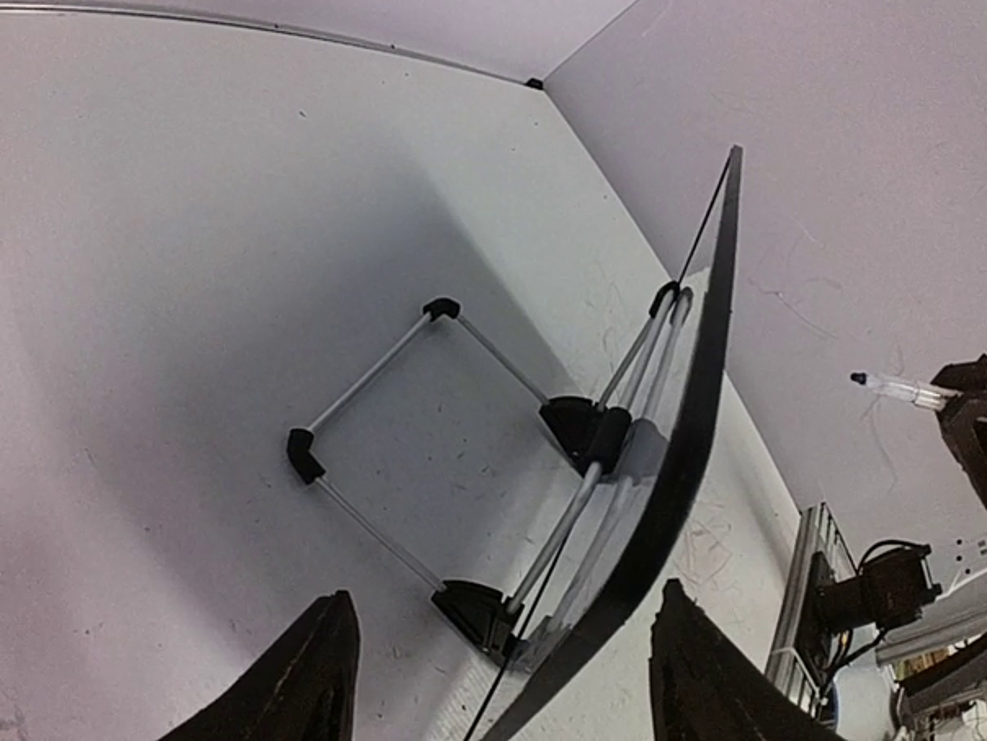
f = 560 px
Determine the left-right offset of the marker from the fingertips. Use cm. Reply in plain English. The lateral shift required before the jaws line up with the marker is 16.3 centimeters right.
